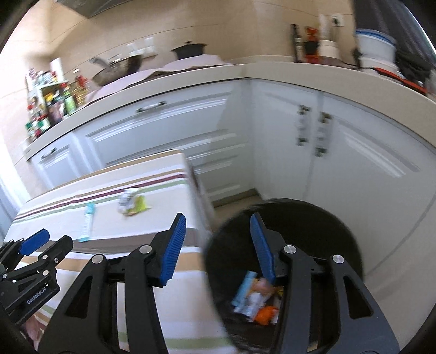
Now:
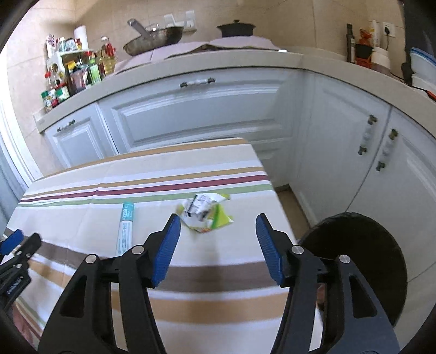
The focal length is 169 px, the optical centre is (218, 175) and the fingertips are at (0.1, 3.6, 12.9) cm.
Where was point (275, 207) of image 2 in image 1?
[183, 195]
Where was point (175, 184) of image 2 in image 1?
[122, 188]
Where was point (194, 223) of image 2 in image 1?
[124, 209]
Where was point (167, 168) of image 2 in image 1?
[119, 178]
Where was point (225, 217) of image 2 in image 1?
[143, 204]
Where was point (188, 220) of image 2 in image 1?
[121, 208]
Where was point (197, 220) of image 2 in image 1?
[125, 207]
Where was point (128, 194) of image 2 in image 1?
[93, 199]
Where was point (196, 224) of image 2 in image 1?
[125, 210]
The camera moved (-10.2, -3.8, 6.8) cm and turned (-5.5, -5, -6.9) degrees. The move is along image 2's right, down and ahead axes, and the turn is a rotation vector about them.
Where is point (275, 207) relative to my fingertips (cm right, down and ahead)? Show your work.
Match in image 1: (183, 195)
Lens distortion: small
With the camera's turn undone = (183, 195) rotated by (5.5, 5, 6.9) degrees = (197, 175)
Parallax in x = 197 − 275 = -78 px
Pixels from centre = 197 − 218 = -21 px
Depth = (focal length × move right − pixels from centre × move ahead) / parallax = (169 × (-10.2) − (-21) × 6.8) / (-78) = (-1723.8 − (-142.8)) / (-78) = -1581 / (-78) = 20.3 cm
Right of the camera ≈ 7.2 cm
Down from the camera ≈ 4.0 cm
From the fingertips = (right, down, depth) − fingertips = (7.2, 4.0, 20.3) − (0.1, 3.6, 12.9) = (7.1, 0.4, 7.4) cm
Would the fingertips close on that exact spot? no
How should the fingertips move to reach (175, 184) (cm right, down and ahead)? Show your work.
Match in image 1: (122, 188)
Lens distortion: too large to triangulate
Depth by eye ≈ 24.5 cm
Right of the camera ≈ -6.5 cm
Down from the camera ≈ 1.3 cm
From the fingertips = (right, down, depth) − fingertips = (-6.5, 1.3, 24.5) − (0.1, 3.6, 12.9) = (-6.6, -2.3, 11.6) cm
Would the fingertips close on that exact spot? no
